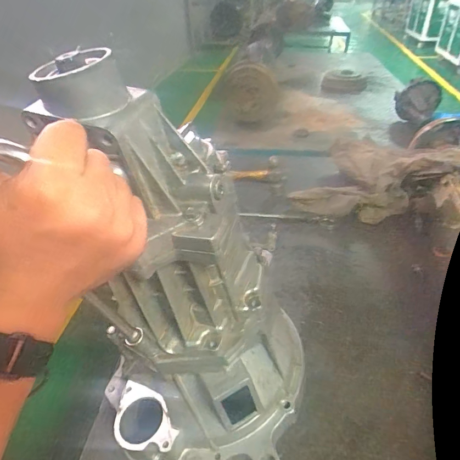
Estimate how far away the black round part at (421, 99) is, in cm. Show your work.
Edges: (394, 99), (441, 99)
True span: about 18.7 cm
Span in the image = 441 - 394 = 47 px
Focal length: about 360 px
Distance from the camera = focal length * true span / span in the image = 360 * 18.7 / 47 = 143.2 cm
